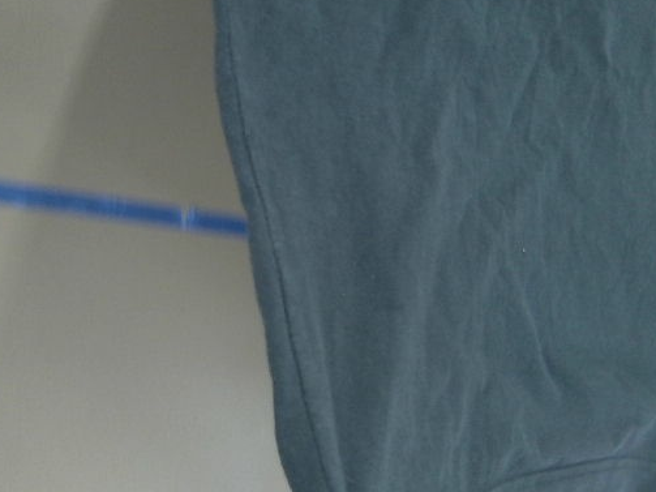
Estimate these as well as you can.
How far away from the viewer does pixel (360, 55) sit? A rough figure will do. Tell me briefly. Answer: About 24 cm.
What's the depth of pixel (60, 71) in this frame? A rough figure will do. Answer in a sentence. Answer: I'd estimate 26 cm.
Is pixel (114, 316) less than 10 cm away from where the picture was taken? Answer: no
